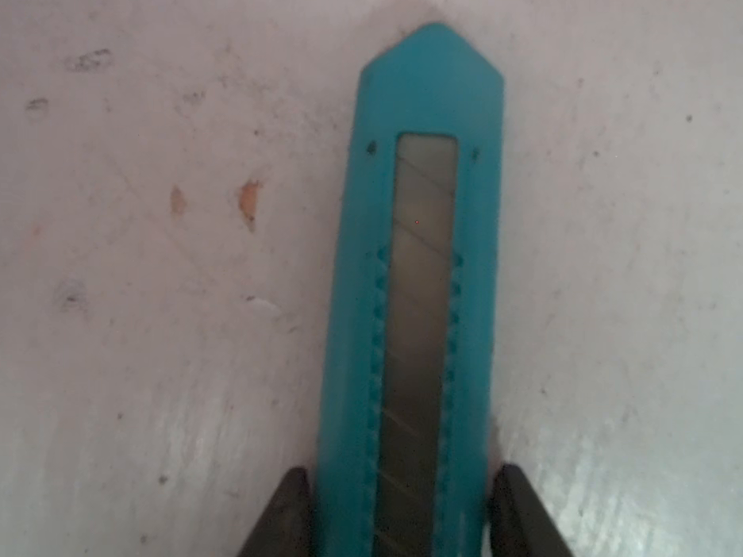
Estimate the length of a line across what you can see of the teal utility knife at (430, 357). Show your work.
True size ≈ 2.6 cm
Edge pixels: (326, 351), (489, 361)
Size in the image = √((489 - 326)² + (361 - 351)²) = 163 px
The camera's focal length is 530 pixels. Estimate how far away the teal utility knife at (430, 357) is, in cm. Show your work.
Depth = focal length · true size / size in the image = 530 · 2.6 / 163 = 8.5 cm
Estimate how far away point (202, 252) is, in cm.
9.5
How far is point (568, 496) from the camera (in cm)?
9.9
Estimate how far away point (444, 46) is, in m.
0.08
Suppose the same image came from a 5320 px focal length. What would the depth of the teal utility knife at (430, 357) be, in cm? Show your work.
Depth = focal length · true size / size in the image = 5320 · 2.6 / 163 = 84.9 cm
